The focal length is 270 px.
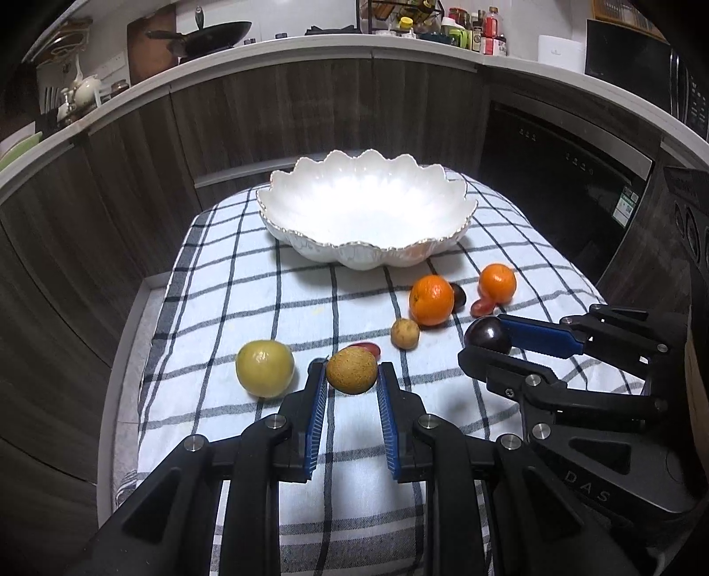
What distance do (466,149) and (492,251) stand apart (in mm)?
688

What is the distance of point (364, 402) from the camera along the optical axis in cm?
20.3

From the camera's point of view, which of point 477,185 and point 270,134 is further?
point 270,134

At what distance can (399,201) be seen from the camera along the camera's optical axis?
0.407m

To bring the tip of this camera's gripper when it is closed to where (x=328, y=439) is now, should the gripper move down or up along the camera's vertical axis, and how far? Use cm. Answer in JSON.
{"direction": "down", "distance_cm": 6.8}

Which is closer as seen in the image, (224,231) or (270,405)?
(270,405)

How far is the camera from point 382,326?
0.256 metres

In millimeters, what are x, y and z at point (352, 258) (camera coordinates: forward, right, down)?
(251, 1, -40)

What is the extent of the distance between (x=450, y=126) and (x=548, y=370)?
2.969 ft

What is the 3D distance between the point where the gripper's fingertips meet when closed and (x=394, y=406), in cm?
4.5

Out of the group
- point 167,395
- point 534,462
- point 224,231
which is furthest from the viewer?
point 224,231

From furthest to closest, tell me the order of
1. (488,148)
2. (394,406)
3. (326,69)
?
(488,148) > (326,69) > (394,406)

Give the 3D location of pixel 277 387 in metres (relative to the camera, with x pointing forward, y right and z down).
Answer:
(0.189, -0.054, 0.063)

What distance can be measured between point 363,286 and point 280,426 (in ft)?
0.744

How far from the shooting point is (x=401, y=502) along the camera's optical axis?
0.481 ft

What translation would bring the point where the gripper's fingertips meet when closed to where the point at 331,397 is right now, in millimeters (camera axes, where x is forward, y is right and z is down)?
(77, -15, 41)

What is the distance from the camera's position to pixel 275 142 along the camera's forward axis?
2.224 feet

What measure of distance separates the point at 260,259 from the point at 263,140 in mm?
558

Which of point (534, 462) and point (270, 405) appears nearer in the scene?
point (534, 462)

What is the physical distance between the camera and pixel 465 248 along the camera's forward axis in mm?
335

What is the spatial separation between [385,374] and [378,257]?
15.7 centimetres

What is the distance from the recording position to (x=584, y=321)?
4.24 inches

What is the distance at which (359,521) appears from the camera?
0.138m

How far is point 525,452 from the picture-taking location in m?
0.057

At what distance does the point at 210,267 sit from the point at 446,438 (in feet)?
1.093

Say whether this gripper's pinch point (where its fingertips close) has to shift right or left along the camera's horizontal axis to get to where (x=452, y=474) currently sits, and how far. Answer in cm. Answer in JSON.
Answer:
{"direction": "right", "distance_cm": 2.6}

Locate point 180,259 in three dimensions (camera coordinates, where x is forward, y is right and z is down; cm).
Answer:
(32.1, -23.6, -5.8)
